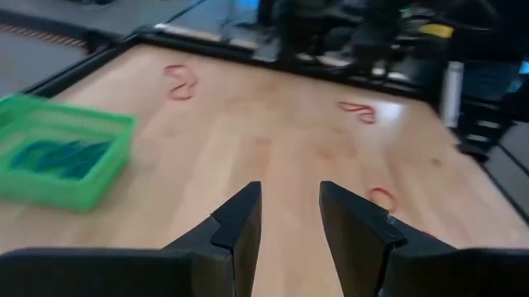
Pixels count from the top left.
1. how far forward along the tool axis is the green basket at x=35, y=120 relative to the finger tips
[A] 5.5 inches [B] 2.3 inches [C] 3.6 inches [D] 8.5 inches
[D] 8.5 inches
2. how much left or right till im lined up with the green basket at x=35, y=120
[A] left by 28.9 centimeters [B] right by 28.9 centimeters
[A] left by 28.9 centimeters
